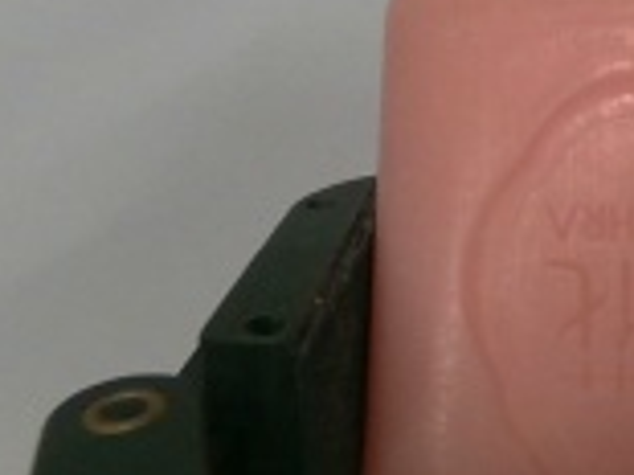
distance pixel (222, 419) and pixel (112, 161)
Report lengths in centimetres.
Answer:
11.4 cm
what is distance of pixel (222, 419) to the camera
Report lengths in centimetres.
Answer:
6.8 cm
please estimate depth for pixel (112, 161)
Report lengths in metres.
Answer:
0.175 m
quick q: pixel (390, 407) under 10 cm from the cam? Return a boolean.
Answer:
true
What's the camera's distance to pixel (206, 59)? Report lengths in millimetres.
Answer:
179 mm
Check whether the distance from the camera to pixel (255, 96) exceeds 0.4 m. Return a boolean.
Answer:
false
